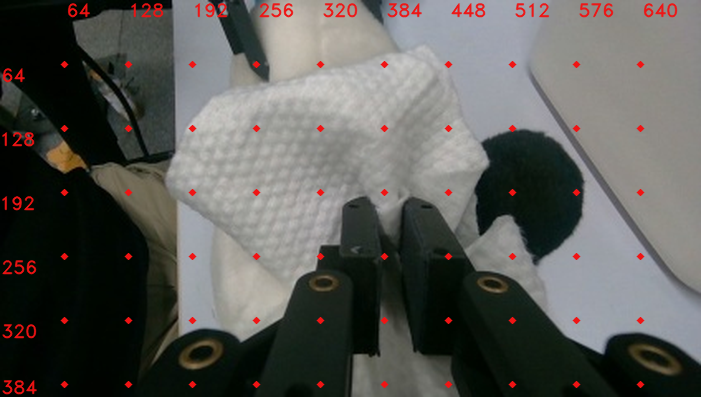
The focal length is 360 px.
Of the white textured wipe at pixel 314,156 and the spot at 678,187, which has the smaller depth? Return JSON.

{"value": "white textured wipe at pixel 314,156"}

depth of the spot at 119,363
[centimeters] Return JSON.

{"value_cm": 31.1}

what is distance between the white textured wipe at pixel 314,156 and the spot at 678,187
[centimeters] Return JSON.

{"value_cm": 22.9}

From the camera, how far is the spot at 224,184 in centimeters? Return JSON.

{"value_cm": 10.8}

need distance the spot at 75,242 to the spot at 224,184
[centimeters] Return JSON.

{"value_cm": 29.2}

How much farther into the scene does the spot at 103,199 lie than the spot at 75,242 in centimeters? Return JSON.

{"value_cm": 5.9}

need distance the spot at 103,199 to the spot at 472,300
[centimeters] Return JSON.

{"value_cm": 41.5}

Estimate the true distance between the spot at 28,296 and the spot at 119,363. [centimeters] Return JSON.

{"value_cm": 9.2}

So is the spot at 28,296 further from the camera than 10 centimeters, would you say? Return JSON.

{"value": true}

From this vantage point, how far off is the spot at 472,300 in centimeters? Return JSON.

{"value_cm": 6.5}

